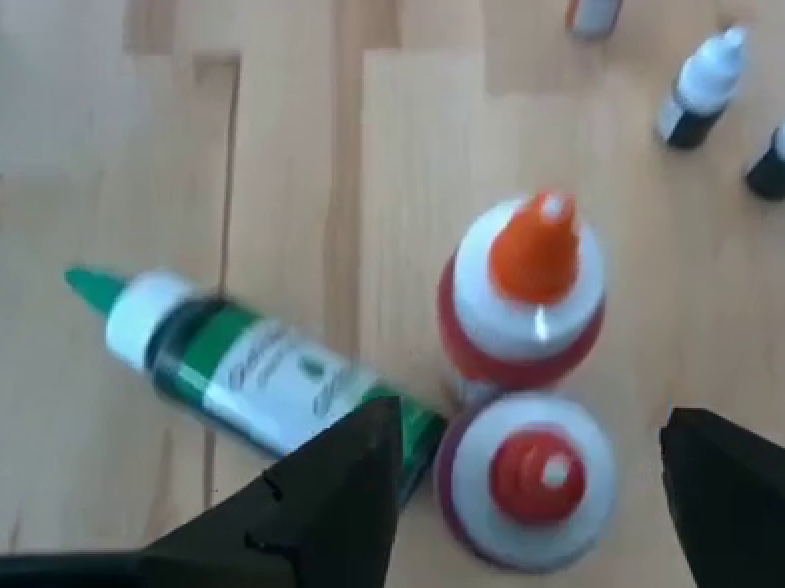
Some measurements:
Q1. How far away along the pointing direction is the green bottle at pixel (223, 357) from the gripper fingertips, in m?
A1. Estimated 0.059 m.

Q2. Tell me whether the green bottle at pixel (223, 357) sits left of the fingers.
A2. yes

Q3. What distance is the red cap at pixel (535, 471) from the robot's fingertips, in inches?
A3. Around 0.5 in to the red cap at pixel (535, 471).

